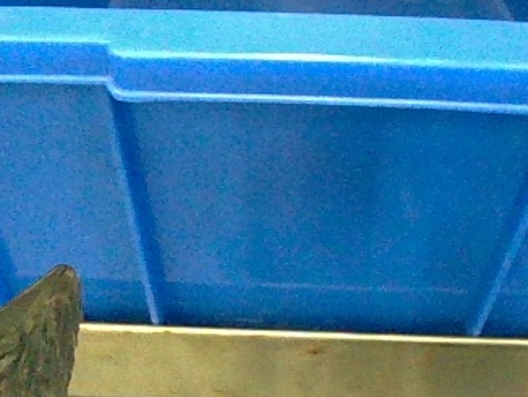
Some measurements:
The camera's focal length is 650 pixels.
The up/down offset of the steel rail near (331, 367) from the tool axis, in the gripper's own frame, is 6 inches down.
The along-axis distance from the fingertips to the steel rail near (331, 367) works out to 4 inches.
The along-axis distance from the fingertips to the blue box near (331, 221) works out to 4 inches.
